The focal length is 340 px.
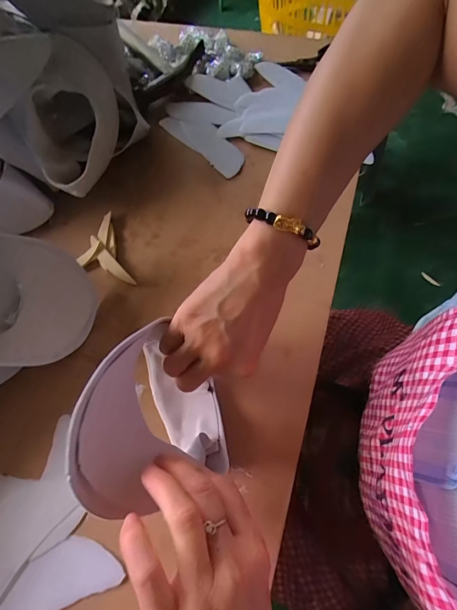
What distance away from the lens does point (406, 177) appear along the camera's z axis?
1272 millimetres

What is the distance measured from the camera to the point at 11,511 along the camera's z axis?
0.285m

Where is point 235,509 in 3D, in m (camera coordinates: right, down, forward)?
(0.004, 0.118, 0.198)

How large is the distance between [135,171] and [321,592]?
1.839 ft

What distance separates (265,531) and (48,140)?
0.440 m

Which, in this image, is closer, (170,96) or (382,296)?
(170,96)

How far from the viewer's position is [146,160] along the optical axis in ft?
1.519

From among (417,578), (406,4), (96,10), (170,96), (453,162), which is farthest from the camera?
(453,162)

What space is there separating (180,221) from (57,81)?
0.194 meters

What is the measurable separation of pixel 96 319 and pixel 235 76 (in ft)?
1.379

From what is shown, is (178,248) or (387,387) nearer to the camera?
(387,387)

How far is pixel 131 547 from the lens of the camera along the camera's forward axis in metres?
0.163

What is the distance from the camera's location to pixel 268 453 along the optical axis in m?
0.292

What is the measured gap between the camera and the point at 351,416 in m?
0.393

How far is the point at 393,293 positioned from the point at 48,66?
1.236 m

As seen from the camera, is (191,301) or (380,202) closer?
(191,301)

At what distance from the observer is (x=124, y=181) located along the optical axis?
1.457 feet

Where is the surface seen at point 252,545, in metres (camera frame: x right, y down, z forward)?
(0.013, 0.130, 0.185)

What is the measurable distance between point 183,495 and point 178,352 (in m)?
0.096

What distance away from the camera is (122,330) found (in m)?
0.358

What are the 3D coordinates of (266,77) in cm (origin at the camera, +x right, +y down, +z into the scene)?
(5.7, -34.7, 52.2)

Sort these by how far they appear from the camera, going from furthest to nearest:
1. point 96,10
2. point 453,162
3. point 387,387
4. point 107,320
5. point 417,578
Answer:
1. point 453,162
2. point 96,10
3. point 107,320
4. point 387,387
5. point 417,578

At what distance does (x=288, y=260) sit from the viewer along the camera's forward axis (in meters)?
0.251
